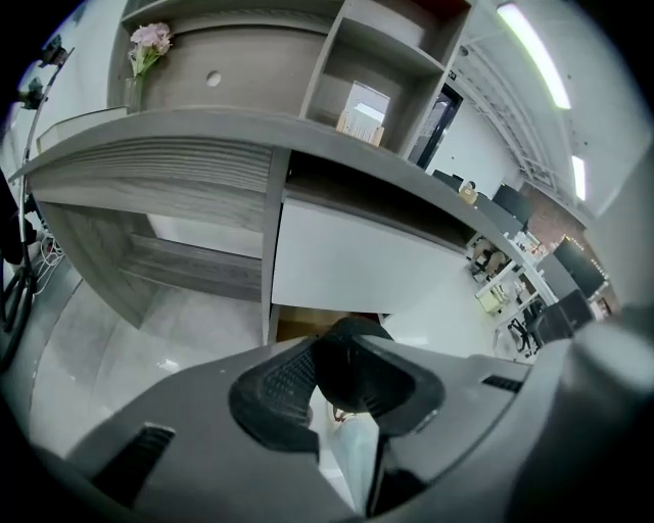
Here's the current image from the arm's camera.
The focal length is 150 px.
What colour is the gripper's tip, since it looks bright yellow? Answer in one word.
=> Black
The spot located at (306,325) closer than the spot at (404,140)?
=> yes
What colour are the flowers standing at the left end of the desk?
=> Pale pink
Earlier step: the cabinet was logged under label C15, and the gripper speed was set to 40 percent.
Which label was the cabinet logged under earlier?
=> The cabinet was logged under label C15.
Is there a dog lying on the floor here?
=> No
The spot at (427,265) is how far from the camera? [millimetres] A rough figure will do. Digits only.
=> 135
